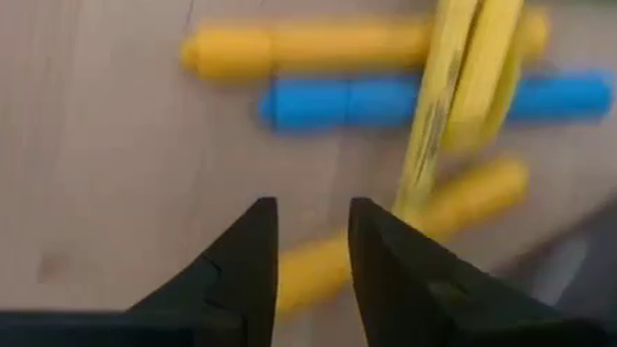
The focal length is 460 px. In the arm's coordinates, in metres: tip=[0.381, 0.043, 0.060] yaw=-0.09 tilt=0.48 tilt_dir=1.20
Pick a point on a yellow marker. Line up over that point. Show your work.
Yellow marker: at (452, 217)
Going straight down, the gripper lands at: (276, 224)
Offset right in the image: about 0.058 m
Offset up in the image: about 0.003 m
Image right, in the arm's axes = (cos(yaw), sin(yaw)) = (cos(-0.09), sin(-0.09)) = (0.996, -0.090)
Image up, in the arm's axes = (-sin(yaw), cos(yaw)) = (0.090, 0.996)
Move = offset right * image right + offset up * image up = 0.058 * (0.996, -0.090) + 0.003 * (0.090, 0.996) = (0.058, -0.002) m
Goal = tip + move = (0.381, 0.043) + (0.058, -0.002) = (0.439, 0.041) m
Distance to move = sqrt(0.058^2 + (-0.002)^2) = 0.058 m
Lined up to begin with (within 0.02 m)? 0.058 >= 0.02, so no
